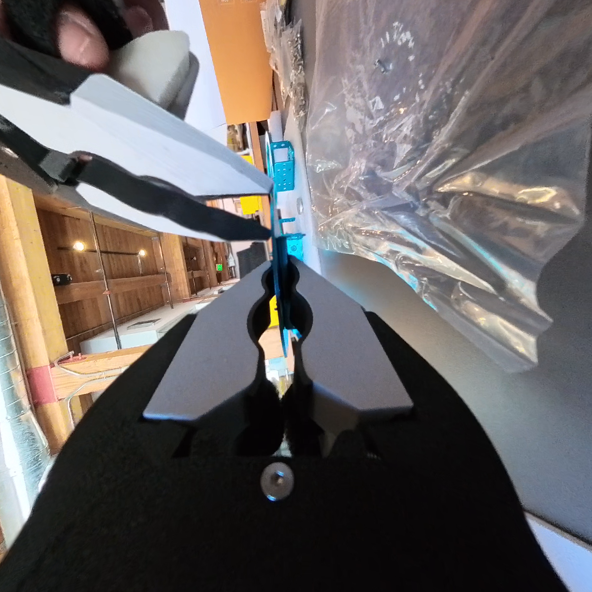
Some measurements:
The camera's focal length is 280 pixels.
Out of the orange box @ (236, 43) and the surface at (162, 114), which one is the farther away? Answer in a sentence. When the orange box @ (236, 43) and the surface at (162, 114) are compared by camera distance, the farther is the orange box @ (236, 43).
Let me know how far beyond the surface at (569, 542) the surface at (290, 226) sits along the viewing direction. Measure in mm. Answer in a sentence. The surface at (290, 226) is more remote from the camera than the surface at (569, 542) by 376mm.
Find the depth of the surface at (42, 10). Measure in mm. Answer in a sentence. The surface at (42, 10) has a depth from the camera of 85mm.
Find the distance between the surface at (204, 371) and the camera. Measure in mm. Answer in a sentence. From where the picture was taken, the surface at (204, 371) is about 74mm away.
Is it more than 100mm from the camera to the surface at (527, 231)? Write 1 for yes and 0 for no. 0
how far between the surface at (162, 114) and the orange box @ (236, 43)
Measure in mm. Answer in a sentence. The straight-line distance between the surface at (162, 114) and the orange box @ (236, 43) is 376mm.
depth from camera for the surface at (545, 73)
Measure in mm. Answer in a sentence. From the lens, the surface at (545, 73) is about 63mm away.
